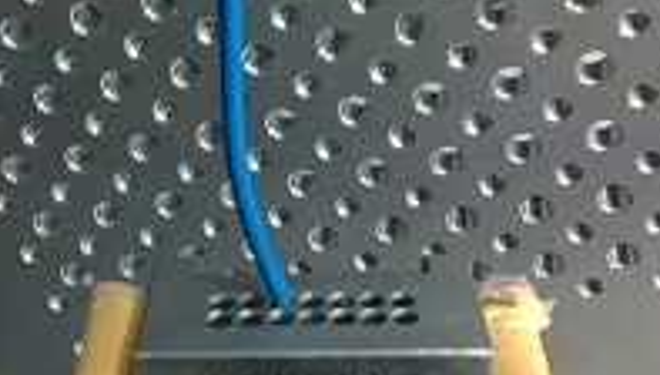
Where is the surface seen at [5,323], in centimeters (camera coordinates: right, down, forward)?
(-10.4, 4.3, 32.1)

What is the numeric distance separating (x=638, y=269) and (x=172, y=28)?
141 mm

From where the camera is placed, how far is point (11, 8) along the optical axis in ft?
0.825

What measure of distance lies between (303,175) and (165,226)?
0.144 ft

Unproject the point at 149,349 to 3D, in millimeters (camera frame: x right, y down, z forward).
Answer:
(-17, 16, 96)

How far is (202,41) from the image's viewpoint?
0.252 metres

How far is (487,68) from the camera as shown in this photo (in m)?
0.248

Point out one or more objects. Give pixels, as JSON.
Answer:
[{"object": "blue cable", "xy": [236, 48]}]

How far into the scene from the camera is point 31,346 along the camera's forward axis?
32.7 cm

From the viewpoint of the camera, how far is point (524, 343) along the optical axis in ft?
0.353

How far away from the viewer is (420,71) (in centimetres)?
25.0

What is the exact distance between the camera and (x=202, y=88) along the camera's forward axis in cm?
26.0

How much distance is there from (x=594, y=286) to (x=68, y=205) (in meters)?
0.152

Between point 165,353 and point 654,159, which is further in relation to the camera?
point 654,159

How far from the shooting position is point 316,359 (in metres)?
0.097

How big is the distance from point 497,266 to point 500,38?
0.236ft

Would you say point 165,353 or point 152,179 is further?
point 152,179

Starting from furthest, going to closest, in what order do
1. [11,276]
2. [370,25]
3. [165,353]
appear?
1. [11,276]
2. [370,25]
3. [165,353]
